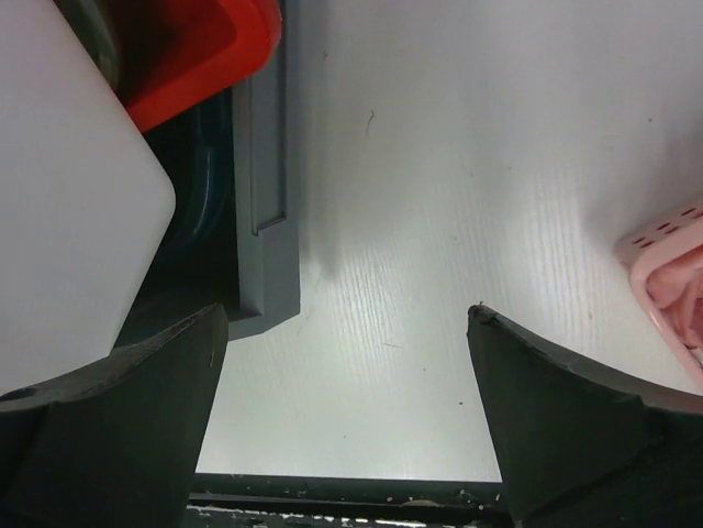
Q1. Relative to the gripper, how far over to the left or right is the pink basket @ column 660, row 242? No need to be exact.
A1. right by 16 cm

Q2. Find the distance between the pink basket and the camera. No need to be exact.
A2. 21 cm

